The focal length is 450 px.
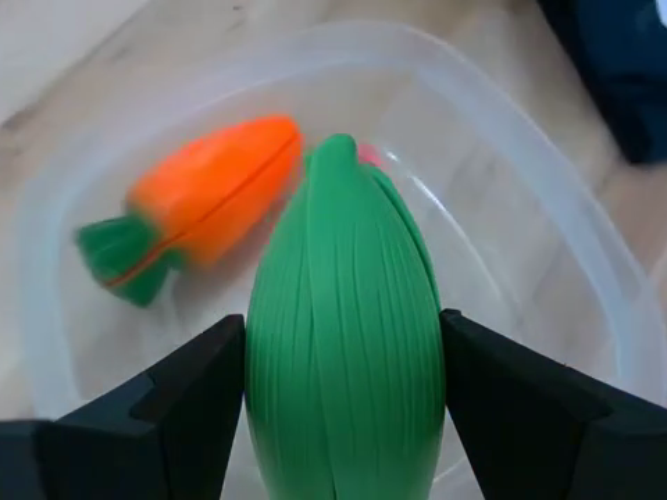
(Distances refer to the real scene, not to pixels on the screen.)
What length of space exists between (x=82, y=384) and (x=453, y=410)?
135 millimetres

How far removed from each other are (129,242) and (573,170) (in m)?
0.19

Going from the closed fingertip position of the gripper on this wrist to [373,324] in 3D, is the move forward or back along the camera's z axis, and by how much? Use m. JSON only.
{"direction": "back", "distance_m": 0.020}

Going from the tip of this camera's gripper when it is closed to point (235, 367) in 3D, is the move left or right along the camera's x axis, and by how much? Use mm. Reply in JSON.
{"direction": "left", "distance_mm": 21}

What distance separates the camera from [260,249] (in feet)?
0.59

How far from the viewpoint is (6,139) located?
0.19 metres

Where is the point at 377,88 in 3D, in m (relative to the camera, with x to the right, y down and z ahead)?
(0.020, -0.076, 0.215)

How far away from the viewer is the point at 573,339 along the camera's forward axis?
18.2 cm

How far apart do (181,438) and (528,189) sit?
0.603 ft

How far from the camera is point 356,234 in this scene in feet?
0.31

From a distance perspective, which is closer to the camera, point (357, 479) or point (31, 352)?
point (357, 479)

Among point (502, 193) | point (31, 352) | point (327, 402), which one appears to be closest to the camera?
point (327, 402)

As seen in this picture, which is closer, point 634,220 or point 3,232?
point 3,232

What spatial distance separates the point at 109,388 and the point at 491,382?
0.452ft

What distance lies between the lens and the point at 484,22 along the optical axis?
0.23 m

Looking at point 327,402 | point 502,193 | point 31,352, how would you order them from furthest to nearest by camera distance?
point 502,193 → point 31,352 → point 327,402

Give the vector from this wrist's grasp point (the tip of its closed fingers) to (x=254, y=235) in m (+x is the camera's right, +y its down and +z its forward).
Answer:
(-0.033, -0.026, 0.071)

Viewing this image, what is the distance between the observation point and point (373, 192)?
10.3 cm

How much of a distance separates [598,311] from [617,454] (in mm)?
150

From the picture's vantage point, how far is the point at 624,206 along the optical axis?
0.20 metres

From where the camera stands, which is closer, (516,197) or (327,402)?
(327,402)

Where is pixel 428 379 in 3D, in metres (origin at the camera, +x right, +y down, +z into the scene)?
(0.019, 0.027, 0.094)

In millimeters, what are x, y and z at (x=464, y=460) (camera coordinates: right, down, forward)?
(45, 73, 158)

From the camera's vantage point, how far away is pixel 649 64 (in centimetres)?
20.8

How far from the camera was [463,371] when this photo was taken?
92 mm

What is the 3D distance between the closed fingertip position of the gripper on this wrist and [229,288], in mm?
77

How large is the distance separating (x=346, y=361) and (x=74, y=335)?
12.8 centimetres
